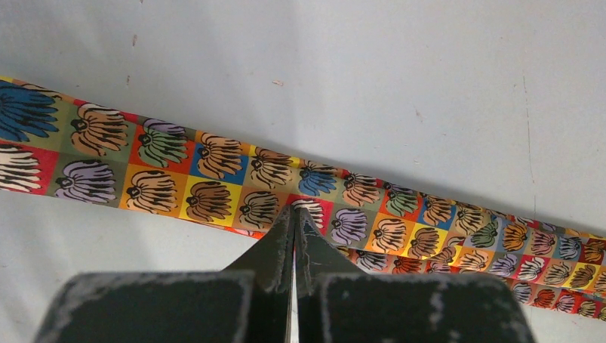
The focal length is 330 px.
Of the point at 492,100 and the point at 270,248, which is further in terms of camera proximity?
the point at 492,100

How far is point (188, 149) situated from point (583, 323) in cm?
30.0

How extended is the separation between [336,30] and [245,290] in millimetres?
129

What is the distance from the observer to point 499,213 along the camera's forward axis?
18.5cm

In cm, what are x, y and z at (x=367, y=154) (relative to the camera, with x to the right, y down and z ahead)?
(3.1, -0.8, 15.7)

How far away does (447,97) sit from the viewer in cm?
16.1

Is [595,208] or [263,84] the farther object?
[595,208]

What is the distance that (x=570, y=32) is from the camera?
17.1cm

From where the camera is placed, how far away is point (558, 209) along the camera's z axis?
201 millimetres

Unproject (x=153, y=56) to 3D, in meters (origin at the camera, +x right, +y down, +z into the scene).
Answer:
(-0.057, -0.044, 0.124)

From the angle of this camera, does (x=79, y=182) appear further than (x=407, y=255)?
No

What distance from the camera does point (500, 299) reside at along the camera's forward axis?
0.106 feet

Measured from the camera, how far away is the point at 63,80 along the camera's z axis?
0.387ft

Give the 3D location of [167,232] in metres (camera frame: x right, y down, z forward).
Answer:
(-0.060, 0.027, 0.141)

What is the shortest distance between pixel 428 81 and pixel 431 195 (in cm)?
5.8

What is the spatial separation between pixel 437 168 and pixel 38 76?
0.584 feet

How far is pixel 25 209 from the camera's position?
0.125 m

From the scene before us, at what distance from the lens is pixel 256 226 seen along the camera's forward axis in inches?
5.60

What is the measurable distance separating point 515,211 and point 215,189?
0.174 m

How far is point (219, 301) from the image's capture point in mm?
32

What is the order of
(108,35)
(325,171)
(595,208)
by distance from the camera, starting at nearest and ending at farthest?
(108,35), (325,171), (595,208)

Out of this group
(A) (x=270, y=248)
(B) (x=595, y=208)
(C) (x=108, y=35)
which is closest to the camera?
(A) (x=270, y=248)

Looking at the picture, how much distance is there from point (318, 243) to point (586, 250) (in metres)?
0.204
